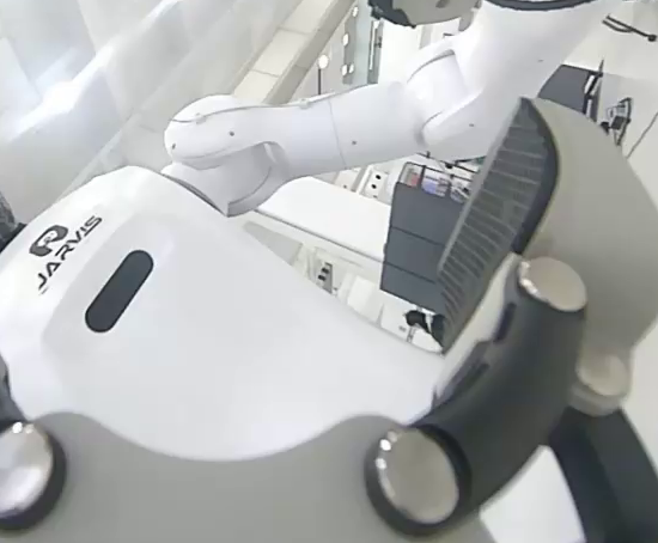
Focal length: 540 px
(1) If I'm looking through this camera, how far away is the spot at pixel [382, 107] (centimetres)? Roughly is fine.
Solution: 55
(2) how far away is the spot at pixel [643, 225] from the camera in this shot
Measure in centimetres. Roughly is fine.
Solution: 8
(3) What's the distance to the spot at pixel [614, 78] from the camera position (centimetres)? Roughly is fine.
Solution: 475
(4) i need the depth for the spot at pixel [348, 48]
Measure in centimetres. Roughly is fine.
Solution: 705
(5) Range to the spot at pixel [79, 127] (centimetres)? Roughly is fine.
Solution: 520
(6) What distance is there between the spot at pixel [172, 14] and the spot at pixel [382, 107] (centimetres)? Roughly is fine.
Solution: 590
